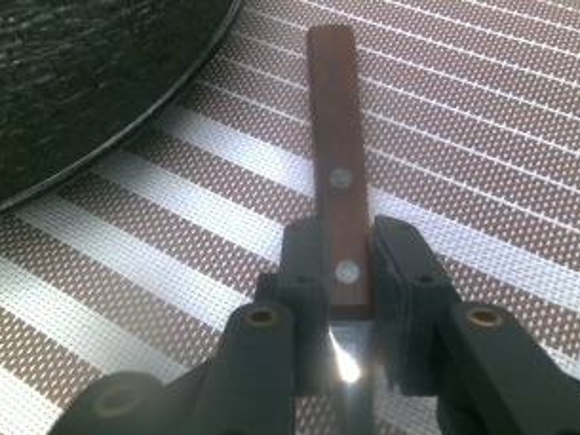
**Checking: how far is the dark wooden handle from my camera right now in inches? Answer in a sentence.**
In camera coordinates, the dark wooden handle has a depth of 3.7 inches.

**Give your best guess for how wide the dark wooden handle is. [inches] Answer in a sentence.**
Edge to edge, the dark wooden handle spans 0.4 inches.

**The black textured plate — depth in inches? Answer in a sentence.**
The black textured plate appears at a camera distance of 5.3 inches.

